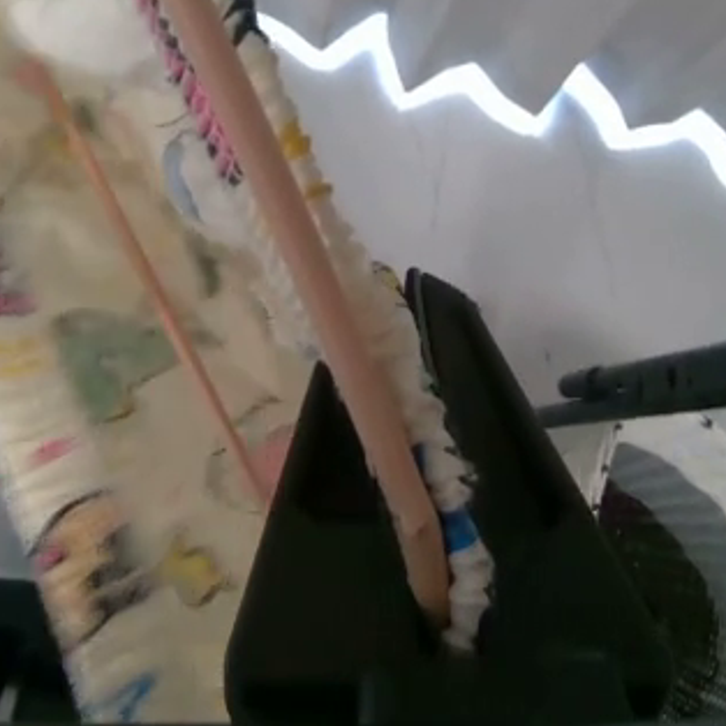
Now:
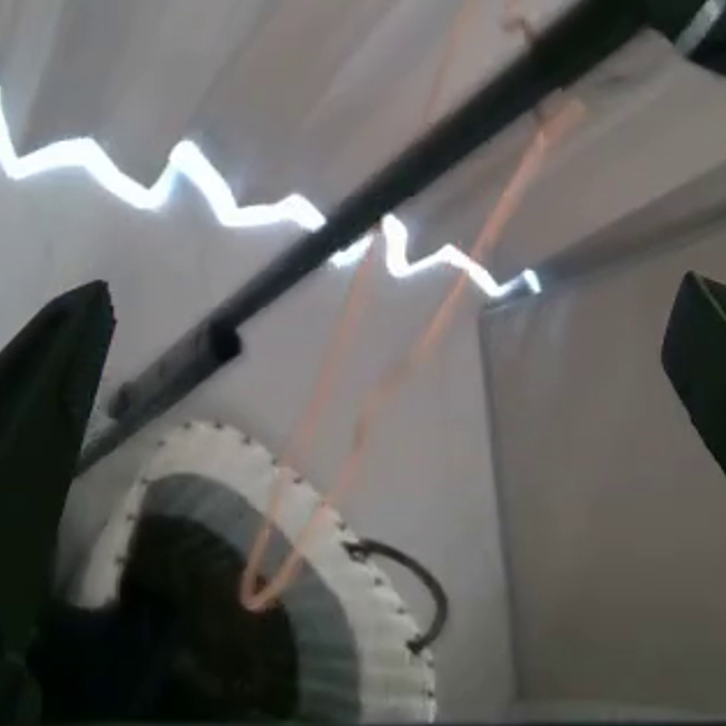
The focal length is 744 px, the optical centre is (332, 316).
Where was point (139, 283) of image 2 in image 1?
[527, 215]
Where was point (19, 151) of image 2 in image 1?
[407, 84]
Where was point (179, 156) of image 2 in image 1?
[571, 80]
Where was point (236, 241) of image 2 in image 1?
[626, 165]
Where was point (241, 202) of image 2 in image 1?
[633, 123]
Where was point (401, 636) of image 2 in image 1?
out of view
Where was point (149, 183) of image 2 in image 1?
[536, 109]
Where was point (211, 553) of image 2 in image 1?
[621, 511]
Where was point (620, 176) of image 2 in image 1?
out of view
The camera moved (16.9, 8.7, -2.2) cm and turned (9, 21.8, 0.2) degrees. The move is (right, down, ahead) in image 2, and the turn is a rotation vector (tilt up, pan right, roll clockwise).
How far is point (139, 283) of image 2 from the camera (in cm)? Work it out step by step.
Same point in image 1: (527, 215)
Lens distortion: small
With the camera's turn undone = (527, 215) rotated by (-9, -21.8, -0.2) degrees = (238, 335)
Disparity in x = 238 - 139 = 99 px
Pixels from centre = 238 - 332 = -94 px
Depth = (focal length × move right - pixels from centre × move ahead) / disparity = (744 × 16.9 - (-94) × (-2.2)) / 99 = (12573.6 - 206.8) / 99 = 12366.8 / 99 = 124.9 cm
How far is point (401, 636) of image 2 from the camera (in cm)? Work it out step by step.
Same point in image 1: out of view, so can't triangulate
Depth by eye ≈ 81.8 cm
